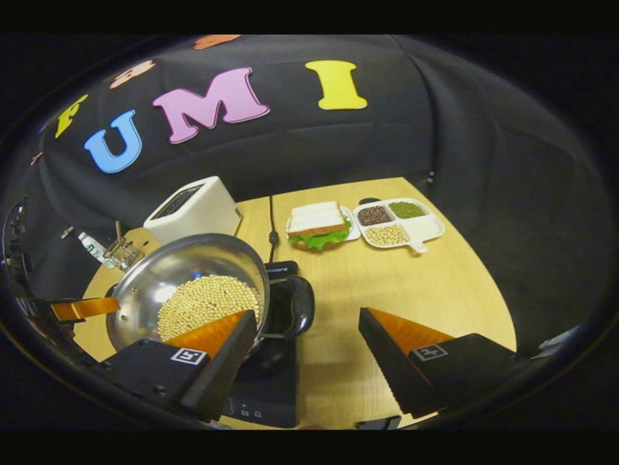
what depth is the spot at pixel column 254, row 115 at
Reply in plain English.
Measured from the camera, the spot at pixel column 254, row 115 is 0.466 meters away.
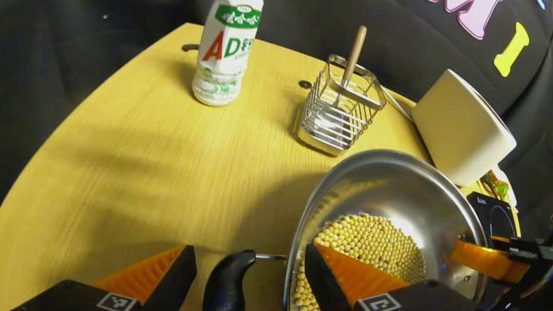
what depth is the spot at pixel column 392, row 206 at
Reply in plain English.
Measured from the camera, the spot at pixel column 392, row 206 is 0.256 meters away.
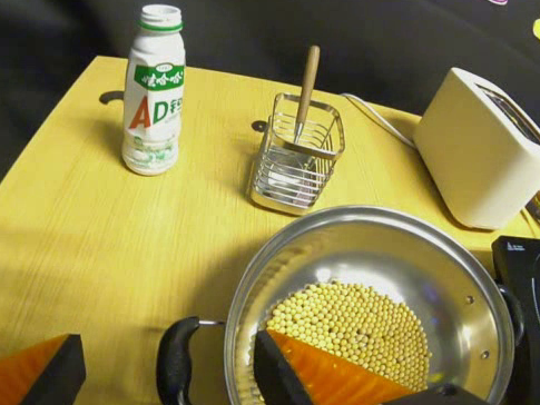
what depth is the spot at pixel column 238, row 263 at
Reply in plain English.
Measured from the camera, the spot at pixel column 238, row 263 is 0.339 meters away.
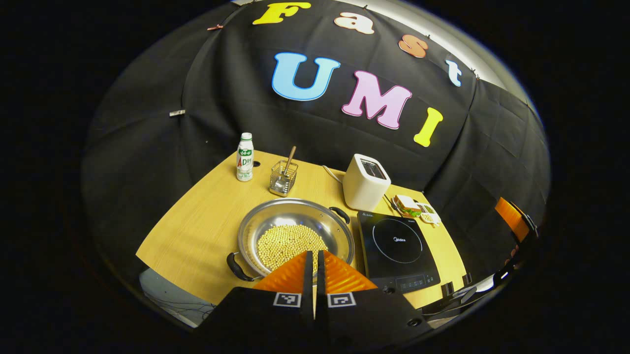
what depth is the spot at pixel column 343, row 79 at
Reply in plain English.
Measured from the camera, the spot at pixel column 343, row 79 is 0.659 meters away.
